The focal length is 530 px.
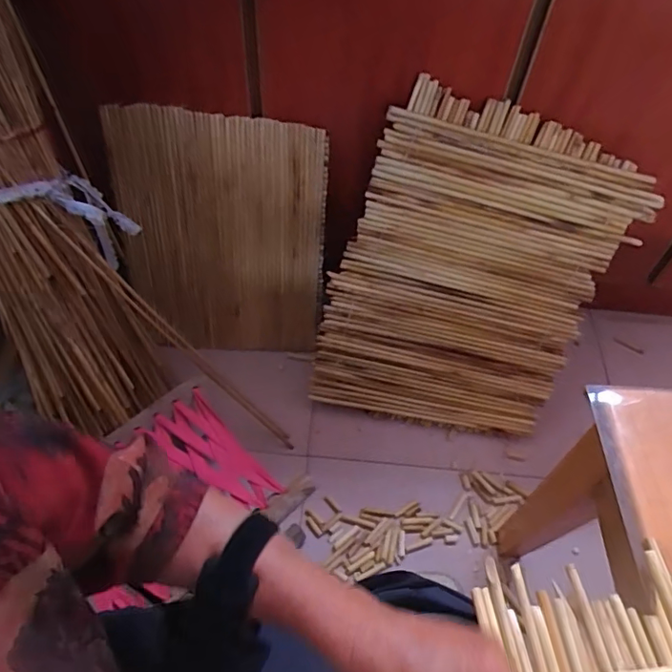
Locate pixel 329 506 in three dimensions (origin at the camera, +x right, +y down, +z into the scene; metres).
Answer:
(-0.010, 0.287, 0.894)

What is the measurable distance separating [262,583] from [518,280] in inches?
27.35

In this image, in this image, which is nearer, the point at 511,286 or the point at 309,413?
the point at 511,286

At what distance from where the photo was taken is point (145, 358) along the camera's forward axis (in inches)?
33.56

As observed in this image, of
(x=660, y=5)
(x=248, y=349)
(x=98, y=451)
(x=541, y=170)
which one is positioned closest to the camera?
(x=98, y=451)

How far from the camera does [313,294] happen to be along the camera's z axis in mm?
1019

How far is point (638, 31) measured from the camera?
71.8cm

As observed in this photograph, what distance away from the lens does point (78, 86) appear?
123.8 centimetres

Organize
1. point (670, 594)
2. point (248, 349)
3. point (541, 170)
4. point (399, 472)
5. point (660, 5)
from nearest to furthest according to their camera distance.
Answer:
point (670, 594)
point (660, 5)
point (541, 170)
point (399, 472)
point (248, 349)

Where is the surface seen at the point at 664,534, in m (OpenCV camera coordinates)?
(0.289, 0.174, 0.467)

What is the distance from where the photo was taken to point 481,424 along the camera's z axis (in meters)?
0.969

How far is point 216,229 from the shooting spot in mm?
968

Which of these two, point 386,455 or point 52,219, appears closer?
point 52,219

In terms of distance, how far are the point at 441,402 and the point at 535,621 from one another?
56.2cm

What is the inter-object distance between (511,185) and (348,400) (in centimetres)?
45.9

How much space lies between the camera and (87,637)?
11.42 inches

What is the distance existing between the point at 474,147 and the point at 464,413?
457 millimetres

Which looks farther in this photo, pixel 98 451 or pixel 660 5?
pixel 660 5

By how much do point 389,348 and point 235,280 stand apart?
12.76 inches

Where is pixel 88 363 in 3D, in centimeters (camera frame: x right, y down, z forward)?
(-37.1, 4.1, 79.6)

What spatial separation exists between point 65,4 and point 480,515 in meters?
1.245

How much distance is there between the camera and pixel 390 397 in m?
0.973

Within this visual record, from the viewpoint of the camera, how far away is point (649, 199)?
0.823m
